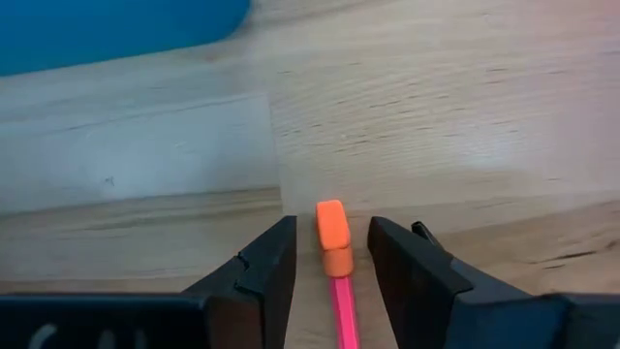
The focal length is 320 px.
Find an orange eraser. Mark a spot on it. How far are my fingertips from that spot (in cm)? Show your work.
Where the fingertips would meet: at (341, 232), depth ~ 11.0 cm
Orange eraser: at (332, 226), depth ~ 10.2 cm
Forward = object depth - fingertip depth = 10.2 - 11.0 = -0.8 cm
Right of the fingertips ~ -0.3 cm
Down from the fingertips ~ -0.3 cm
Distance = sqrt(forward**2 + right**2 + down**2) = sqrt((-0.8)**2 + (-0.3)**2 + (-0.3)**2) = 0.9 cm
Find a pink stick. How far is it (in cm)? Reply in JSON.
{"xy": [343, 301], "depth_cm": 10.5}
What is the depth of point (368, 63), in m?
0.097
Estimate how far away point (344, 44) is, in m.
0.097
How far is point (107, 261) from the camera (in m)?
0.120
